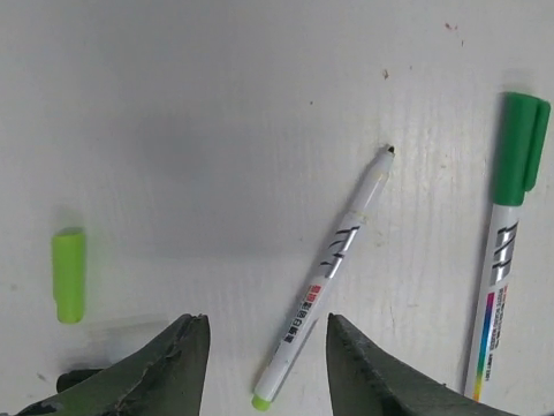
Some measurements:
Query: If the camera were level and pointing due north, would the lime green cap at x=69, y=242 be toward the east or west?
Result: west
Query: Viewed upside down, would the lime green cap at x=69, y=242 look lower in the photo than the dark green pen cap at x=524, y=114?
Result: no
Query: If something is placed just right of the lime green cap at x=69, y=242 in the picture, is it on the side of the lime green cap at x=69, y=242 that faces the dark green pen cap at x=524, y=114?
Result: yes
